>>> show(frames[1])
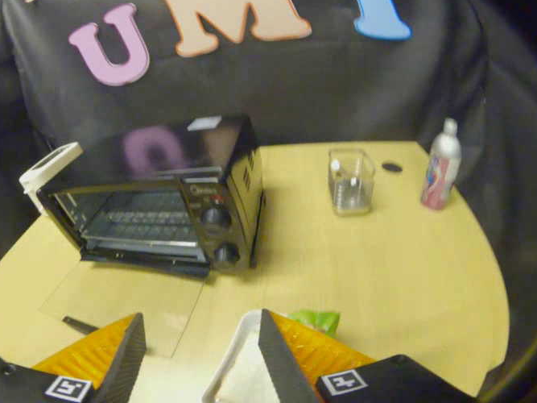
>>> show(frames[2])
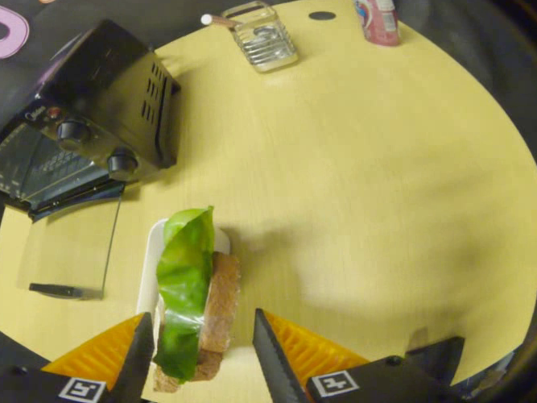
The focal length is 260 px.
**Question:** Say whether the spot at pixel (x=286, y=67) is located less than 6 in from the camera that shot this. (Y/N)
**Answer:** N

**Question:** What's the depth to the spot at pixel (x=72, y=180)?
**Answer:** Around 13.1 in.

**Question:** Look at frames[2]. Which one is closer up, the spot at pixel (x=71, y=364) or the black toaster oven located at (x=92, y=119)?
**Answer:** The nearer one is the spot at pixel (x=71, y=364).

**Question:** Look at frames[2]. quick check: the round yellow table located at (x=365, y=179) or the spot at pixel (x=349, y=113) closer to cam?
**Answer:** The round yellow table located at (x=365, y=179).

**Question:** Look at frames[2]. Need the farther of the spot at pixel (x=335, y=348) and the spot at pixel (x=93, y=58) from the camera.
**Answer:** The spot at pixel (x=93, y=58) is further away.

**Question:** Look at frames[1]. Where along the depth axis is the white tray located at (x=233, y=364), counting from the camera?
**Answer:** I'd estimate 10.4 in.

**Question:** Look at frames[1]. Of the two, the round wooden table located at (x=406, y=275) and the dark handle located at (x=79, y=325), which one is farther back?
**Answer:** The round wooden table is more distant.

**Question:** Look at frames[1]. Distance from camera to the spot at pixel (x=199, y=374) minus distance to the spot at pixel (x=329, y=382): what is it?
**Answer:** Around 7.5 in deeper.

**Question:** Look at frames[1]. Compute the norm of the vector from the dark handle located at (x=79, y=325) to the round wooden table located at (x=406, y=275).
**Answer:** They're about 19.7 in apart.

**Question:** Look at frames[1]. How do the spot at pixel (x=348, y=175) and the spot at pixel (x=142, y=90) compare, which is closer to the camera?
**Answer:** The spot at pixel (x=348, y=175) is closer to the camera.

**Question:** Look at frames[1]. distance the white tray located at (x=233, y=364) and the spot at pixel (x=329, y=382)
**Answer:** I get 10.4 in.

